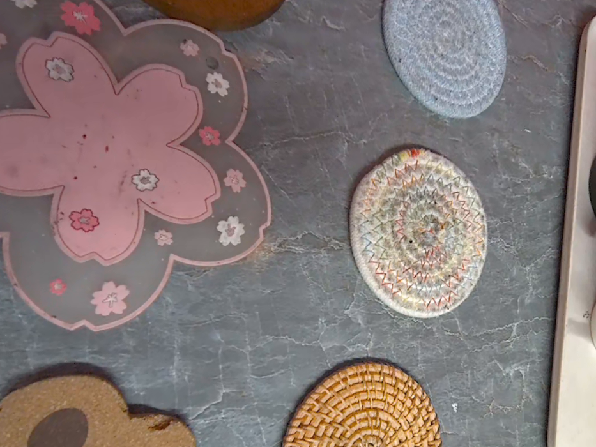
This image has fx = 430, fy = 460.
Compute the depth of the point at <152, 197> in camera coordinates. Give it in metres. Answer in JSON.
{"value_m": 0.237}
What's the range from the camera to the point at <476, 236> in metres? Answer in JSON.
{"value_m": 0.289}
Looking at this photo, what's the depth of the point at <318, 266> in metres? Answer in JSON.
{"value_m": 0.258}
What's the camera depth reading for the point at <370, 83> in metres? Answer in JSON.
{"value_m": 0.289}
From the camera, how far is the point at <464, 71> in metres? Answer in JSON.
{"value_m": 0.307}
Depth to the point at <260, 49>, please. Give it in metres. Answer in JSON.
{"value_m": 0.270}
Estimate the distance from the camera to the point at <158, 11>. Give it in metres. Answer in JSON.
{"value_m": 0.256}
